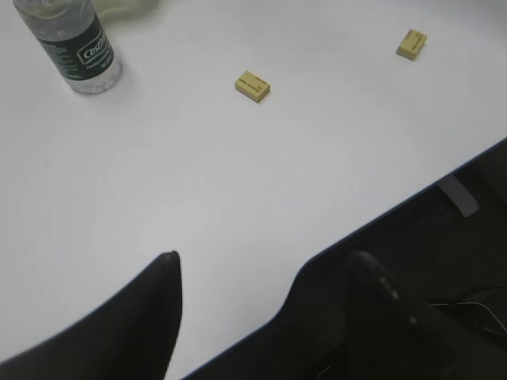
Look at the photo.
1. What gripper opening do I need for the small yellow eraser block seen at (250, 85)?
23 mm
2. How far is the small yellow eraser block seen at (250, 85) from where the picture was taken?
402 mm
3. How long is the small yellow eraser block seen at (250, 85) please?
33 mm
